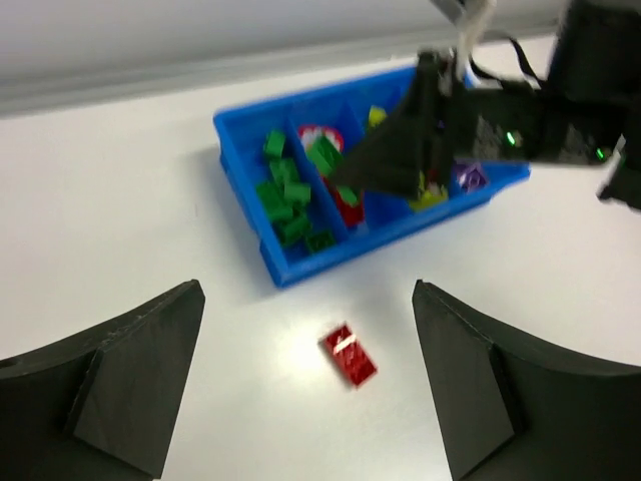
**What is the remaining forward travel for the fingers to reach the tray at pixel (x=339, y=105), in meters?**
0.374 m in the pointing direction.

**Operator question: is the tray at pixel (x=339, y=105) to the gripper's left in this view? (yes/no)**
No.

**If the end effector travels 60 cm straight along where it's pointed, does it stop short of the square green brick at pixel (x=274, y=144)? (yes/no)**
No.

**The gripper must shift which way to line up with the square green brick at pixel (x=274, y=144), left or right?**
Left.

